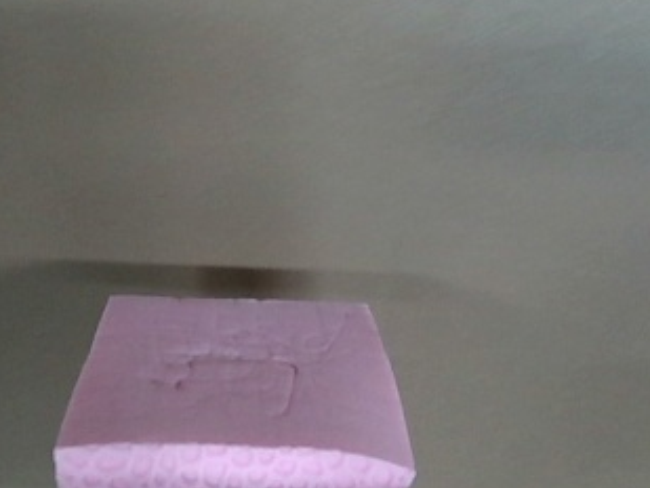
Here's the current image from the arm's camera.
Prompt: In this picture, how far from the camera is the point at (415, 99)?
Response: 21.4 cm

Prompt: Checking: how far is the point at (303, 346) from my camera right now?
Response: 16.6 cm

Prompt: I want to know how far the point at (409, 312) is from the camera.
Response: 23.1 cm

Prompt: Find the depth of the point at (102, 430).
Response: 13.4 cm

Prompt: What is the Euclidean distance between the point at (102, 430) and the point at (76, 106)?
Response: 10.2 cm

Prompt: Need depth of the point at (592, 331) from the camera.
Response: 23.8 cm

